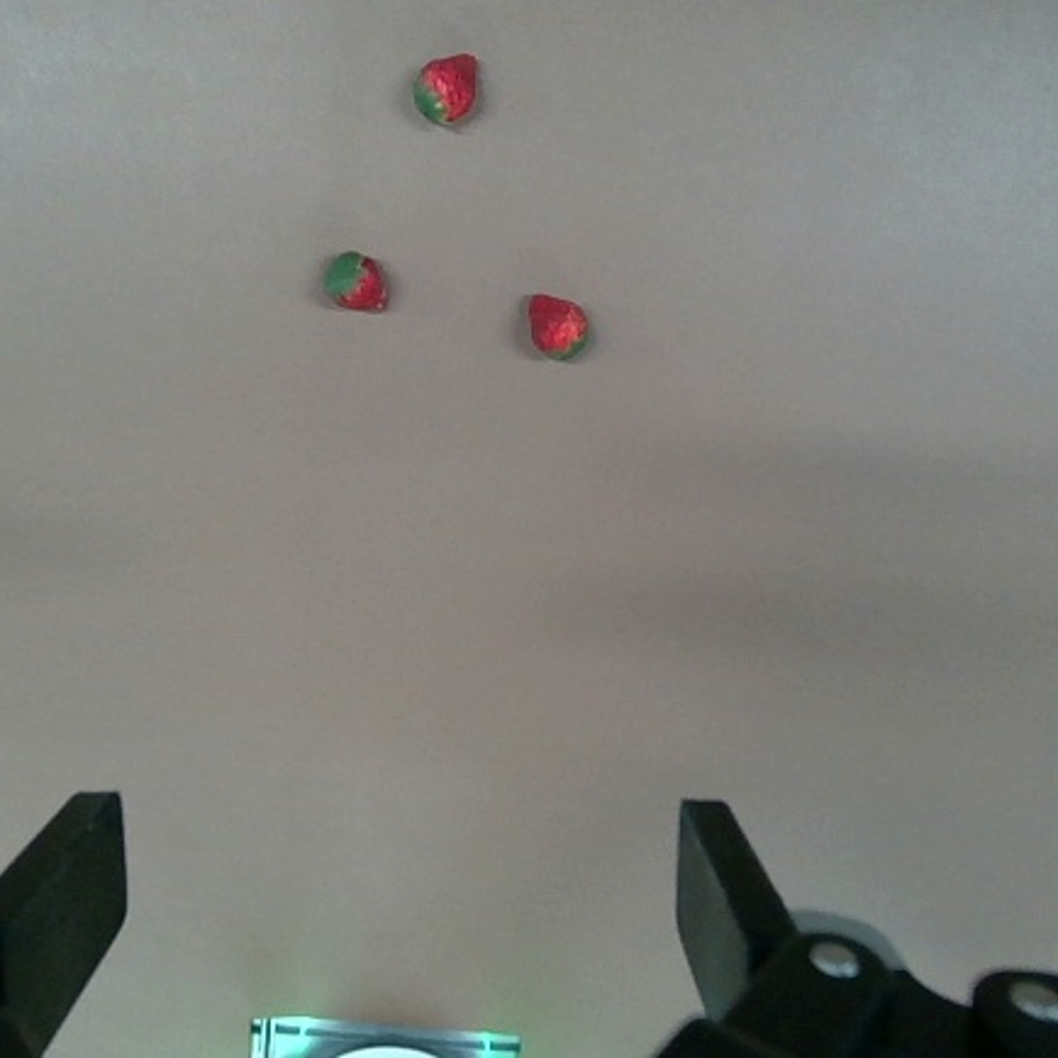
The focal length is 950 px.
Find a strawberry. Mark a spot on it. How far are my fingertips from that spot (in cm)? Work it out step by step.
Where the fingertips would meet: at (409, 820), depth ≈ 16.4 cm
Strawberry: at (447, 84), depth ≈ 48.3 cm
Ahead = object depth − fingertip depth = 48.3 − 16.4 = 31.9 cm
Right of the fingertips ≈ -0.2 cm
Down from the fingertips ≈ -26.2 cm
Total distance = √(ahead² + right² + down²) = √(31.9² + (-0.2)² + (-26.2)²) = 41.3 cm
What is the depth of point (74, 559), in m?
0.578
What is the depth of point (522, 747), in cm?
61.5
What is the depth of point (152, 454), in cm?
56.1
